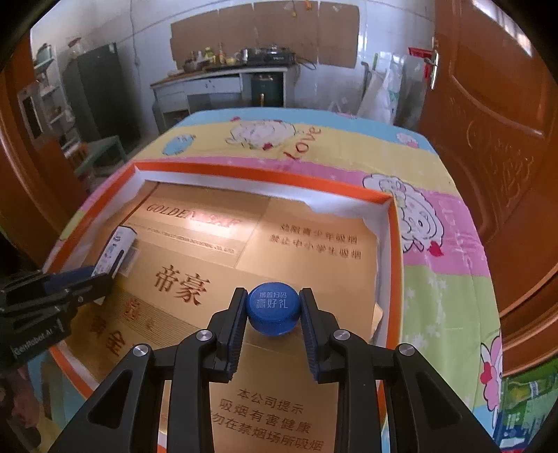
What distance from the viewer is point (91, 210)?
0.175 meters

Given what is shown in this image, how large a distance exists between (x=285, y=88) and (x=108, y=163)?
2126 mm

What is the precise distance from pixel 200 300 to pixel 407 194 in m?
0.246

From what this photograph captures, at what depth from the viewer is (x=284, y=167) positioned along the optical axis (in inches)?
9.70

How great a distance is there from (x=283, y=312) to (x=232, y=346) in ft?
0.131

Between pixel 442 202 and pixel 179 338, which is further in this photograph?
pixel 442 202

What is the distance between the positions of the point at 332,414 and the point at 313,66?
6.763 ft

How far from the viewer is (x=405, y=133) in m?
0.337

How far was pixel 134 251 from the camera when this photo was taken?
17.0 cm

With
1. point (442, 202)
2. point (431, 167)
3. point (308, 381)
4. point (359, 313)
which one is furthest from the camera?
point (431, 167)

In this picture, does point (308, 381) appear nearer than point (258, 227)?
Yes

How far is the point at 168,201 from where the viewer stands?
0.698ft

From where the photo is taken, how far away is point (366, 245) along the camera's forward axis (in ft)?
0.541

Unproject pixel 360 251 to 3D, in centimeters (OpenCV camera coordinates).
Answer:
(6.7, 1.0, 16.2)

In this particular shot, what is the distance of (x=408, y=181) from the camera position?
0.771 feet

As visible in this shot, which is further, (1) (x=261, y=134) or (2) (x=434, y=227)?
(1) (x=261, y=134)

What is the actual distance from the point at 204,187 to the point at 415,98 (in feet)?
5.192

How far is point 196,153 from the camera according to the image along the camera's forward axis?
11.29 inches

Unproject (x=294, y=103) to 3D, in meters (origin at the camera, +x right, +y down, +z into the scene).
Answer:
(0.173, -1.236, 1.680)

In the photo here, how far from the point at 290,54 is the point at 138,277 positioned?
165.4 cm

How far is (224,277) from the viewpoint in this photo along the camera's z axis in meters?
0.154

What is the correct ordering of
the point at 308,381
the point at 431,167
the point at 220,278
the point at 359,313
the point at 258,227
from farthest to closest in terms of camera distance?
the point at 431,167, the point at 258,227, the point at 220,278, the point at 359,313, the point at 308,381

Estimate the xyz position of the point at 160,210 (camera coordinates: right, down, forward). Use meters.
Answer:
(-0.122, -0.030, 0.205)
